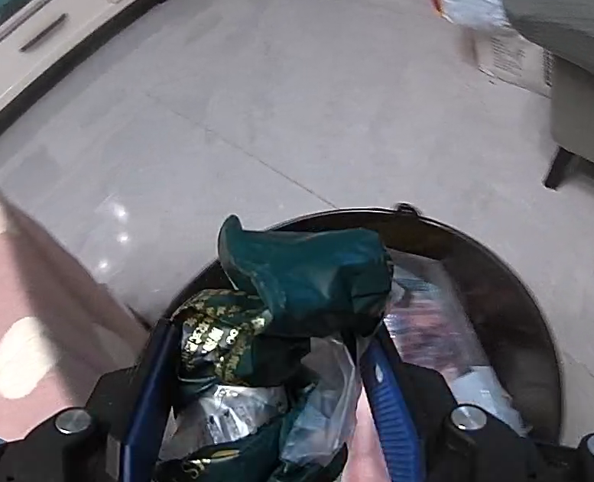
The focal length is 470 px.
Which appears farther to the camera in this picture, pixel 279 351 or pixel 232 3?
pixel 232 3

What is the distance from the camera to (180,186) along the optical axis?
1023 mm

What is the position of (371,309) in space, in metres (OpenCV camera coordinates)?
(0.016, 0.015, 0.102)

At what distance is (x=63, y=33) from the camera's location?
158.2 centimetres

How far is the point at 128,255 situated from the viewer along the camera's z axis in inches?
37.47

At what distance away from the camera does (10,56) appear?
1486 millimetres

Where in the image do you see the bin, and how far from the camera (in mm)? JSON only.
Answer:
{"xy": [525, 312], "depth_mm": 203}

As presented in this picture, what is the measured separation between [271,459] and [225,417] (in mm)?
14

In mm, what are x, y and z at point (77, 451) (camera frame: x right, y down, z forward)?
(-37, 37, 68)

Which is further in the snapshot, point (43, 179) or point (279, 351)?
point (43, 179)

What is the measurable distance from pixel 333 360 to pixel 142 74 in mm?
1536

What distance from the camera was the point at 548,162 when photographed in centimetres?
73.0

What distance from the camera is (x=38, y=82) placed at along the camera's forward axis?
5.464ft

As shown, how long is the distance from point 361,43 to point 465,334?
41.38 inches

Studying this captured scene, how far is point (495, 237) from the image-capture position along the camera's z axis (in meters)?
0.69

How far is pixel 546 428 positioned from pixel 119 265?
2.986 ft

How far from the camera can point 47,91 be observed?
1705 millimetres

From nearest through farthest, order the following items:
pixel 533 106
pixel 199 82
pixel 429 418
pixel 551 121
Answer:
pixel 429 418, pixel 551 121, pixel 533 106, pixel 199 82

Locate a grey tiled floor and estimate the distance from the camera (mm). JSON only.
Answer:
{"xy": [281, 82], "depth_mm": 1123}
